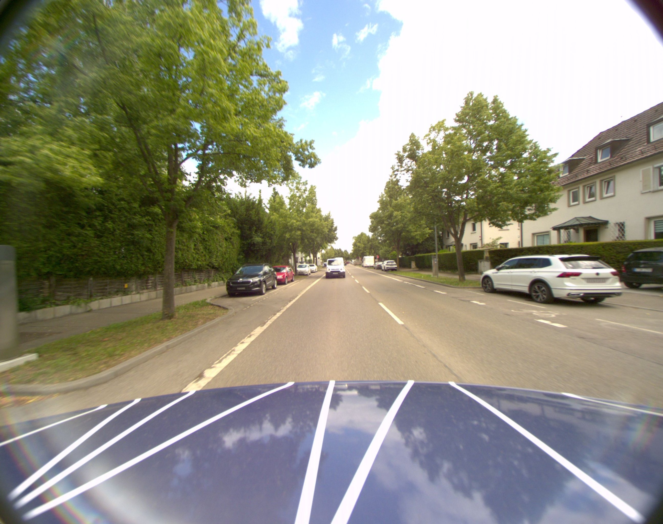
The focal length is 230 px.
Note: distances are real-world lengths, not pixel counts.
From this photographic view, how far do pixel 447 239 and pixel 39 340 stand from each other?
43500 mm

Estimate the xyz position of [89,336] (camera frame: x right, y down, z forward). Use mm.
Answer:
(-5752, 1700, 5493)

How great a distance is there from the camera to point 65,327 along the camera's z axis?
6360 millimetres

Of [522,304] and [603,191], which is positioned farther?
[603,191]

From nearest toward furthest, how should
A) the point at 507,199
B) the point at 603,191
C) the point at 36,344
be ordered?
the point at 36,344 < the point at 507,199 < the point at 603,191

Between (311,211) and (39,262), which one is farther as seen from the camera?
(311,211)

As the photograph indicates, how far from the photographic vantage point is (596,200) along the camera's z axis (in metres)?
15.8

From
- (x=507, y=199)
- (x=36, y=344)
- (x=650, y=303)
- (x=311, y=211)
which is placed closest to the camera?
(x=36, y=344)

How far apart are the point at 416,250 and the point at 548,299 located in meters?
34.8

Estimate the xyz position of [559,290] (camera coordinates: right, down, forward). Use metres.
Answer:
(7.07, 0.80, 7.26)

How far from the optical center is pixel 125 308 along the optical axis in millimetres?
8879

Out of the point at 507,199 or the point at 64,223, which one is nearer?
the point at 64,223

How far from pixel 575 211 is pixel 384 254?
4790cm

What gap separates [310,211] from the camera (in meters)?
21.8

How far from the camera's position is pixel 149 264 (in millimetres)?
9621

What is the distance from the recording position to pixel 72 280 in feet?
23.8

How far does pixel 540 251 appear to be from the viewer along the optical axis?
11947 mm

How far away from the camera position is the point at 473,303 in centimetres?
895

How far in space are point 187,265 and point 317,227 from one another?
13.5m

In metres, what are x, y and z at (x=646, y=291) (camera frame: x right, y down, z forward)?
(12.42, 1.04, 9.22)

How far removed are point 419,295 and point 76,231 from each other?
12.9 m

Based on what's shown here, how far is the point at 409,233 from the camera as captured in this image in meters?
26.5

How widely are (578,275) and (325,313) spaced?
25.7ft
